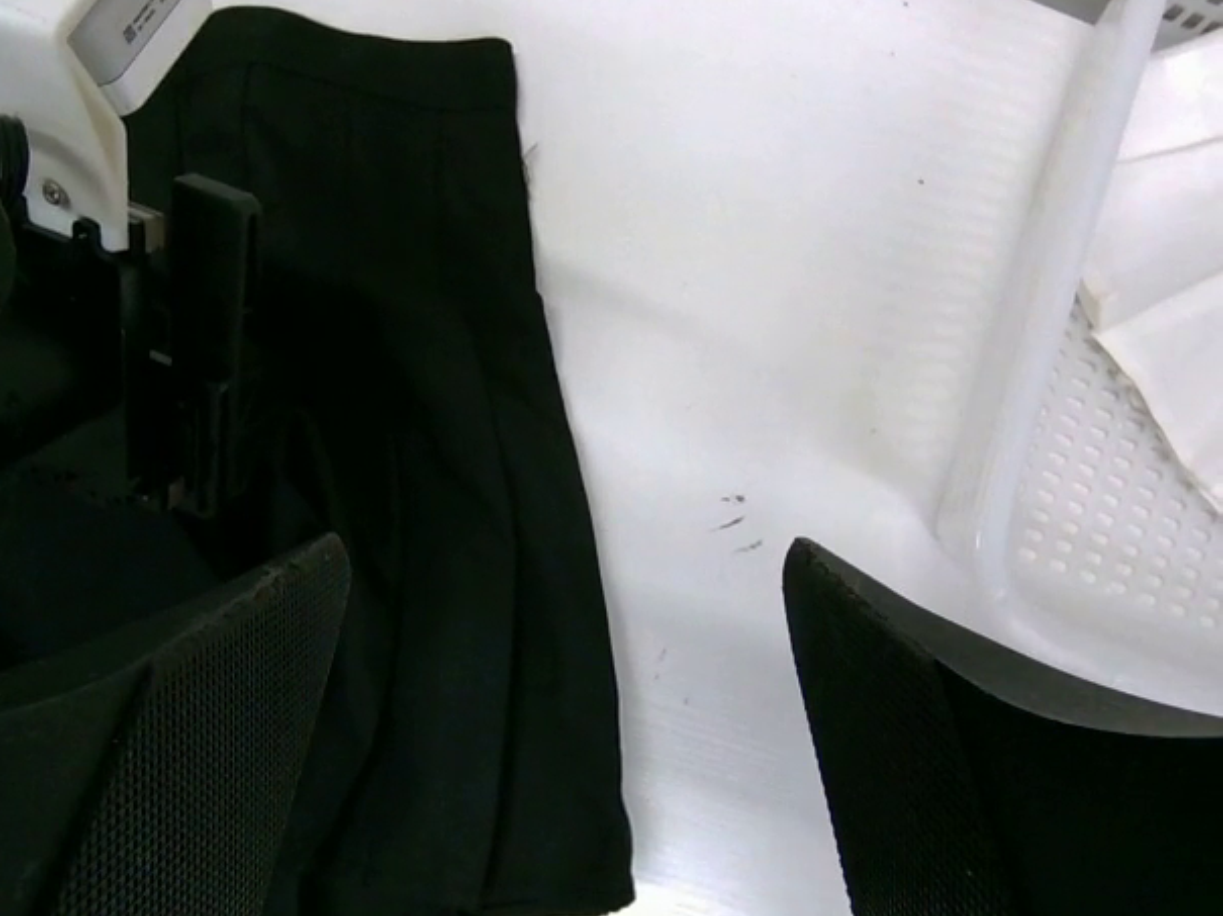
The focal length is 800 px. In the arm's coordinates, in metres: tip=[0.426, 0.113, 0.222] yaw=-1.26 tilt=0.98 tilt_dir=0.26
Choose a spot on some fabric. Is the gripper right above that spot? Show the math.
Fabric: at (457, 807)
Spot straight below the gripper: (548, 546)
Error right in the image: about -0.037 m
Error up in the image: about -0.109 m
Image right, in the arm's axes = (cos(yaw), sin(yaw)) = (cos(-1.26), sin(-1.26)) = (0.306, -0.952)
Image up, in the arm's axes = (-sin(yaw), cos(yaw)) = (0.952, 0.306)
Move = error right * image right + error up * image up = -0.037 * (0.306, -0.952) + (-0.109) * (0.952, 0.306) = (-0.115, 0.002) m
New position = tip + move = (0.426, 0.113) + (-0.115, 0.002) = (0.311, 0.115) m
Distance to move = sqrt((-0.115)^2 + 0.002^2) = 0.115 m
Lined up (within 0.02 m)? 0.115 >= 0.02, so no
